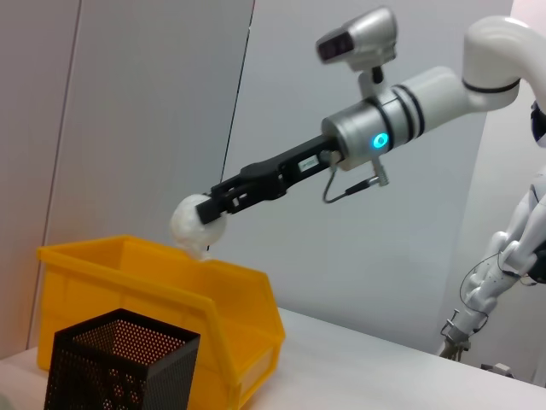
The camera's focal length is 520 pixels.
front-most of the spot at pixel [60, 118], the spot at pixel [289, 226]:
spot at pixel [60, 118]
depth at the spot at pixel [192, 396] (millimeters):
451
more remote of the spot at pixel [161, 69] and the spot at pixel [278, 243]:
spot at pixel [278, 243]
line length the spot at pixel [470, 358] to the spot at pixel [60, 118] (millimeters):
2392
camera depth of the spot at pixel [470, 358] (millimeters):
2456
